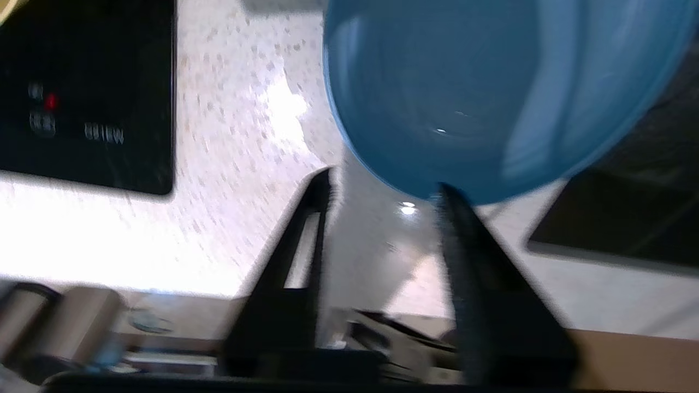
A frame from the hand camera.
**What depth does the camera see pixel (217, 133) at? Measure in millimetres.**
208

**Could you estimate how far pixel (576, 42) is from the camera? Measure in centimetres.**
21.3

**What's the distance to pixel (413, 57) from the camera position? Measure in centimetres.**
20.5

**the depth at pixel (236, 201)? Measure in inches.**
9.3

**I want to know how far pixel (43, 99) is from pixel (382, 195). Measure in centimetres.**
20.3

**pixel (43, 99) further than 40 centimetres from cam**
No.

